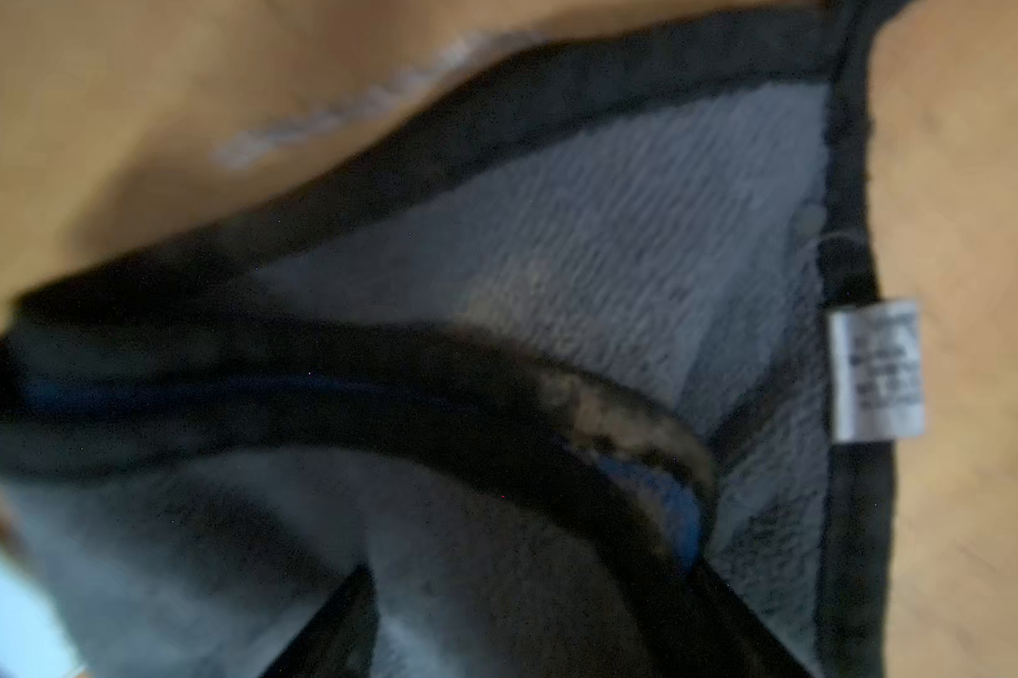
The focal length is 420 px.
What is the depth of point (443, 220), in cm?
8.0
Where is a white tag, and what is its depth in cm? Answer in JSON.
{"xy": [871, 333], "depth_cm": 7.9}
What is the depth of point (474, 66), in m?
0.076
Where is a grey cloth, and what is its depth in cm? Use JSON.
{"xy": [626, 251], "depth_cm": 7.8}
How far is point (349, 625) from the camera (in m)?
0.080
